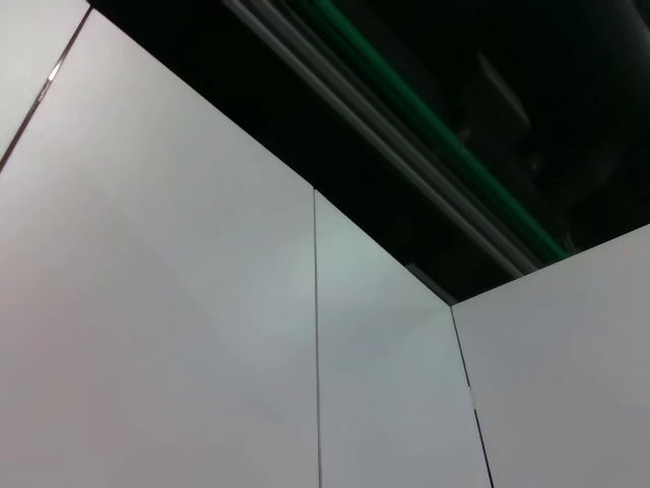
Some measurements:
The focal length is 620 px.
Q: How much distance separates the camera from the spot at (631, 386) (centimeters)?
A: around 96.4 centimetres
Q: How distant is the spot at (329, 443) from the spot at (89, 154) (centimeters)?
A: around 41.5 centimetres
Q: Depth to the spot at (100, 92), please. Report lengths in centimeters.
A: around 73.8 centimetres
